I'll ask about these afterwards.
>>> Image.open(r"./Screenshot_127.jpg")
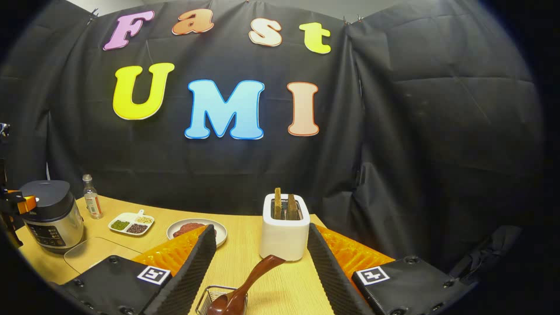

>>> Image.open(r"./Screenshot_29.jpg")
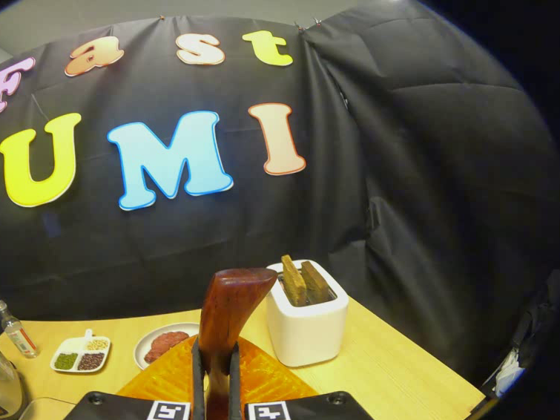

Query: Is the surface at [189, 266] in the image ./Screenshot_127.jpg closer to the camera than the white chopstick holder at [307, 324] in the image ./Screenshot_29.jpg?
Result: yes
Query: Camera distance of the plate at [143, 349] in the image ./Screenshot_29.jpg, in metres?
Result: 0.393 m
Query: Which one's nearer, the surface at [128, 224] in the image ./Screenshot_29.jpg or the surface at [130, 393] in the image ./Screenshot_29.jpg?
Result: the surface at [130, 393] in the image ./Screenshot_29.jpg
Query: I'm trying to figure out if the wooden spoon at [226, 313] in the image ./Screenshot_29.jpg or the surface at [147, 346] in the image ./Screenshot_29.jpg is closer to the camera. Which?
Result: the wooden spoon at [226, 313] in the image ./Screenshot_29.jpg
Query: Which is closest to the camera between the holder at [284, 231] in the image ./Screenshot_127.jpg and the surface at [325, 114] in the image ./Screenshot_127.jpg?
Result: the holder at [284, 231] in the image ./Screenshot_127.jpg
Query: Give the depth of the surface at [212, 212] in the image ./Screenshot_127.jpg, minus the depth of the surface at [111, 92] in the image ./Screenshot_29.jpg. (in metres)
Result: 0.290 m
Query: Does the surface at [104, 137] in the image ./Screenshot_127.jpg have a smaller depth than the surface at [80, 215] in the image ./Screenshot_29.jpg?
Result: no
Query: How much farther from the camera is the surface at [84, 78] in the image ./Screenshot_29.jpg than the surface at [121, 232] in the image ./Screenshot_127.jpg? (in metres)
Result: 0.087 m
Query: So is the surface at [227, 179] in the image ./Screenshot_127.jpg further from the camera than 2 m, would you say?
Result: no
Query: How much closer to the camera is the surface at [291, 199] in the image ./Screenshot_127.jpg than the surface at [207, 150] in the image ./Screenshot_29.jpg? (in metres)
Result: 0.190 m
